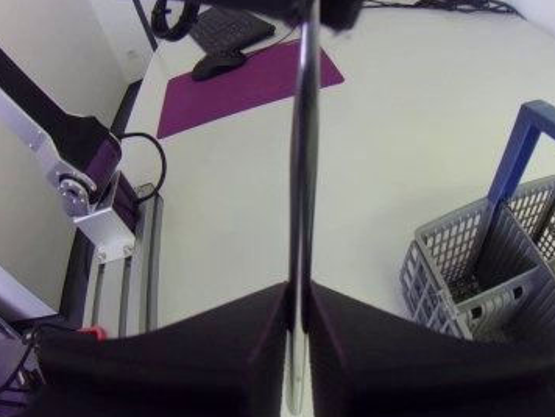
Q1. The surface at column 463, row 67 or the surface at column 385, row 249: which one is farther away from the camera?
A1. the surface at column 463, row 67

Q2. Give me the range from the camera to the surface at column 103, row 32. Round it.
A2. about 91 inches

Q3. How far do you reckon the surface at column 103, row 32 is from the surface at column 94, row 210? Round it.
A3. about 105 inches

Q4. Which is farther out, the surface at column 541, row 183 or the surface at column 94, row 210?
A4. the surface at column 94, row 210

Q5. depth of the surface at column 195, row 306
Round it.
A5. about 14 inches

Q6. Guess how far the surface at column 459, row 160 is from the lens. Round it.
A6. about 16 inches

